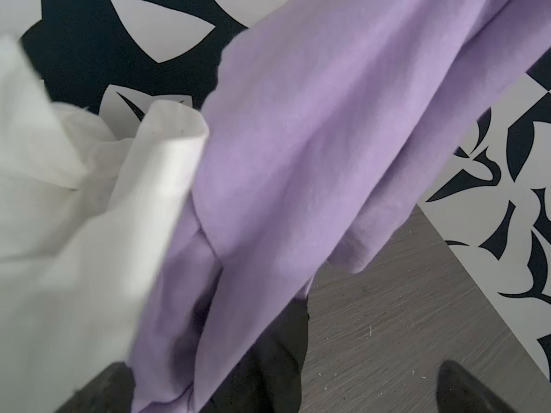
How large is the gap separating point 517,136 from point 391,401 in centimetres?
52.9

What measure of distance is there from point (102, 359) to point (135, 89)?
0.386 metres

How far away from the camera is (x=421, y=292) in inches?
21.07

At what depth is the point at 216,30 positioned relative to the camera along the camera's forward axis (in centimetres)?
41.5

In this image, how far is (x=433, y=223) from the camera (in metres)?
0.735

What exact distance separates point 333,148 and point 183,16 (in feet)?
1.147

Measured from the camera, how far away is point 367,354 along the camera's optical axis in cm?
40.7

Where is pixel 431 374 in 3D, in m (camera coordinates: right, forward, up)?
(0.216, 0.434, -0.218)

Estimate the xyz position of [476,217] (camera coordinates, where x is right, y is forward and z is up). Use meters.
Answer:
(0.433, 0.668, -0.022)

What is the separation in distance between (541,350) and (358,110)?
74.6 centimetres

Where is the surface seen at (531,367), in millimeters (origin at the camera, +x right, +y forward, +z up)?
(447, 545, -264)

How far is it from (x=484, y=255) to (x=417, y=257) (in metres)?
0.187

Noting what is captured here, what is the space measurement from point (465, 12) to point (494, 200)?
2.144ft

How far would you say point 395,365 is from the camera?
41.6 centimetres

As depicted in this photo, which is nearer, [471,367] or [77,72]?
[77,72]

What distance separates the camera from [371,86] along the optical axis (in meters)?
0.125

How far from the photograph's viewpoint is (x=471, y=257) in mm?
683

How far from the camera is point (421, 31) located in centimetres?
11.7

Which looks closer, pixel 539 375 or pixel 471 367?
pixel 471 367

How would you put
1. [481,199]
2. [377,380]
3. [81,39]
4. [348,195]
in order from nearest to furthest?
[348,195], [81,39], [377,380], [481,199]

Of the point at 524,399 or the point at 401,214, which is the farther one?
the point at 524,399

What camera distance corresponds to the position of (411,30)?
0.118m

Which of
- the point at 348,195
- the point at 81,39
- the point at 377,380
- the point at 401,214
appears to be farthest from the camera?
the point at 377,380
